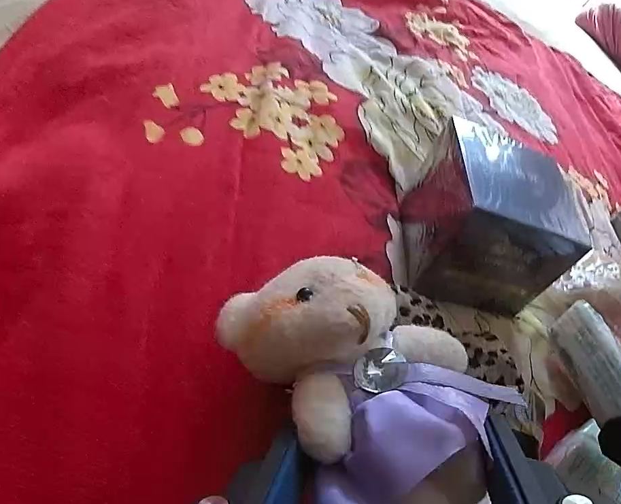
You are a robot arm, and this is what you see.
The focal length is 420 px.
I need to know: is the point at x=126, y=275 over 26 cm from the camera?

No

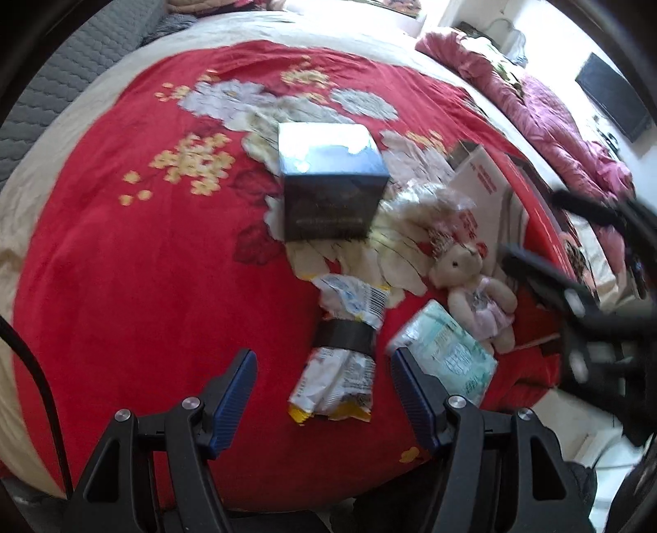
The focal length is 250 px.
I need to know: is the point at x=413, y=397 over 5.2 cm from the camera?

Yes

